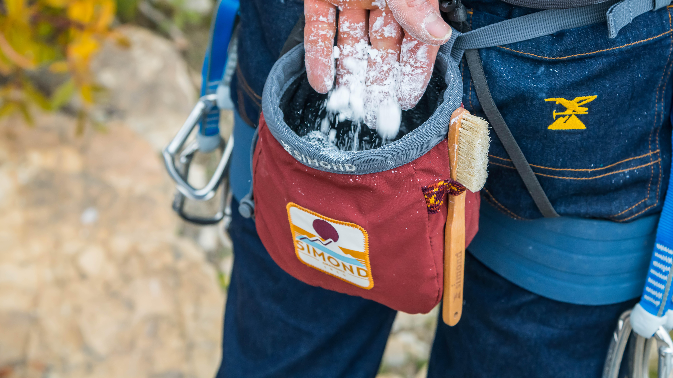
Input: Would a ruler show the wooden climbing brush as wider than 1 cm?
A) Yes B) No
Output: A
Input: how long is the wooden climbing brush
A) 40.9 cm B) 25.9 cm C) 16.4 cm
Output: C
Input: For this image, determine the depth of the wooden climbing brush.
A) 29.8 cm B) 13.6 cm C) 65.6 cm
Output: C
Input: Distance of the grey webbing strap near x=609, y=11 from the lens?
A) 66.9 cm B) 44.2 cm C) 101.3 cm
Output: A
